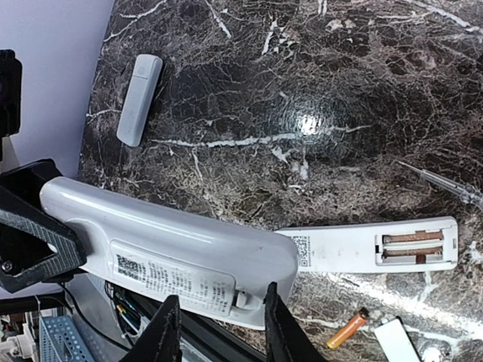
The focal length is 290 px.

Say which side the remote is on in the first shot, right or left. left
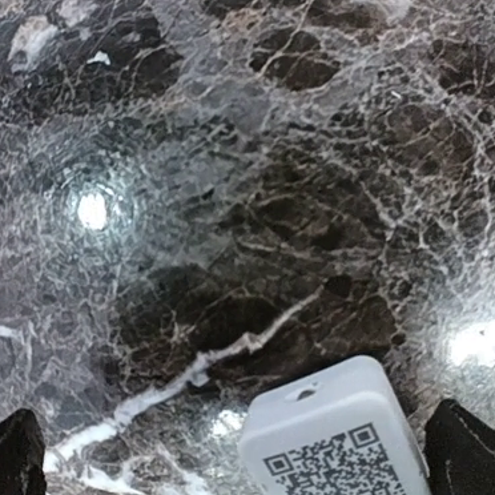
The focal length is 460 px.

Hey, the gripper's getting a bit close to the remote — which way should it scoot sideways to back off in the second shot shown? left
